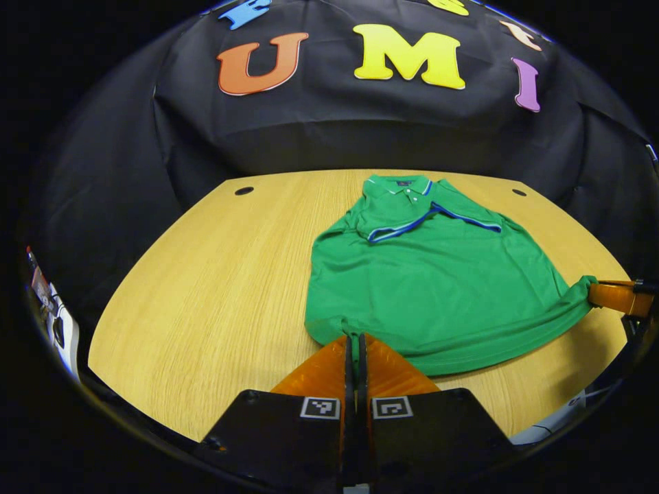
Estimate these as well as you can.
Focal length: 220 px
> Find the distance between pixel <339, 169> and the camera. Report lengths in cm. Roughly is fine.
about 64 centimetres
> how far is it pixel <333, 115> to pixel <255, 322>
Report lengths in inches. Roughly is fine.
about 24 inches
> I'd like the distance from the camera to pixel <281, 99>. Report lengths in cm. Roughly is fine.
about 49 centimetres
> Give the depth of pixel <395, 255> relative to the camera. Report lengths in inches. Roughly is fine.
about 11 inches
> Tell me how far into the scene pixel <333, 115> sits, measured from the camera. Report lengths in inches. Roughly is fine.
about 20 inches
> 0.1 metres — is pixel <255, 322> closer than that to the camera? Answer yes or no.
no
